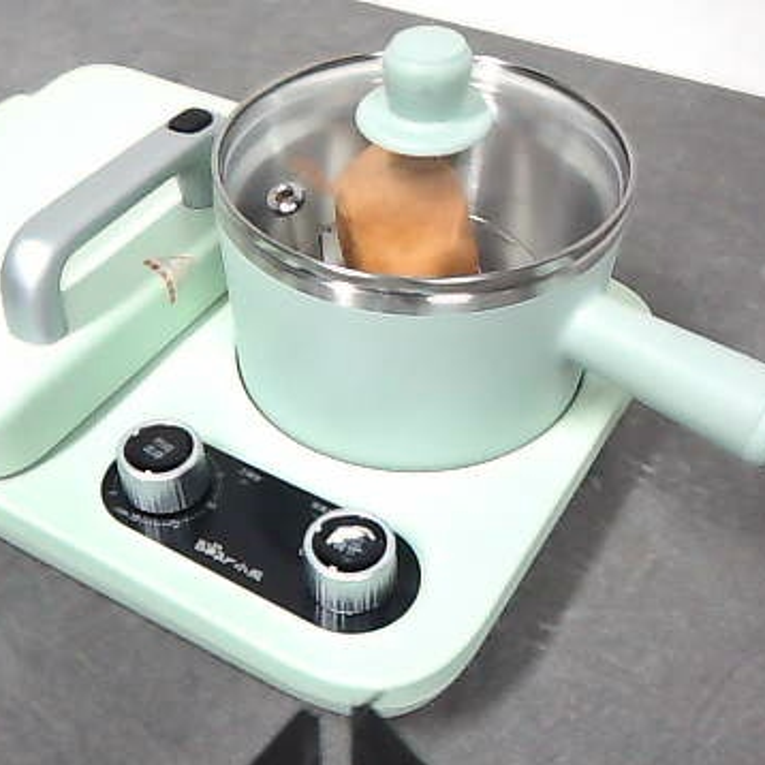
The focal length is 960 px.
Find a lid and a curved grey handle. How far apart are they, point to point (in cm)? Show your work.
Lid: pixel (550, 169), depth ≈ 38.3 cm
Curved grey handle: pixel (169, 150), depth ≈ 40.4 cm
Gap in the image plane ≈ 15.5 cm
Depth gap = 40.4 − 38.3 = 2.1 cm
Distance = √(gap in the image plane² + depth gap²) = √(15.5² + 2.1²) = 15.6 cm
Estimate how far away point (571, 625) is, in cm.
40.0
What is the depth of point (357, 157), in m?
0.390
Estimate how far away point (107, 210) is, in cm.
38.2
